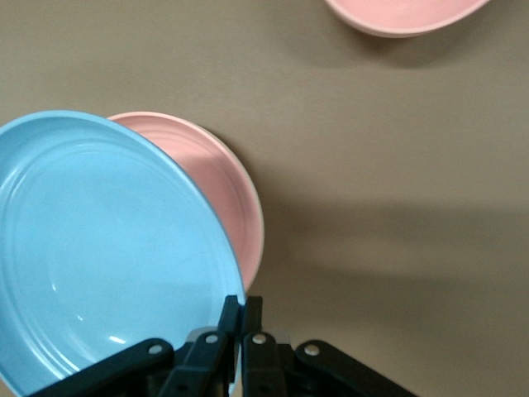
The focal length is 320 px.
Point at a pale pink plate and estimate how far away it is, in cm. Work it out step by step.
Location: (231, 191)
Edges: (152, 112), (262, 251)
Size in pixels = √((262 − 152)² + (251 − 112)²) = 177 px
Physical size ≈ 14.5 cm
Depth = focal length × physical size ÷ size in pixels = 320 × 14.5 ÷ 177 = 26.2 cm
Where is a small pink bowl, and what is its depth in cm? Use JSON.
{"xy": [406, 12], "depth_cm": 23.0}
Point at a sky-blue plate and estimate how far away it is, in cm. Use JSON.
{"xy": [100, 249], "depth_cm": 17.2}
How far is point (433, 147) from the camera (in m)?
0.258
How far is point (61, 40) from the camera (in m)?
0.300
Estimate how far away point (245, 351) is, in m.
0.110
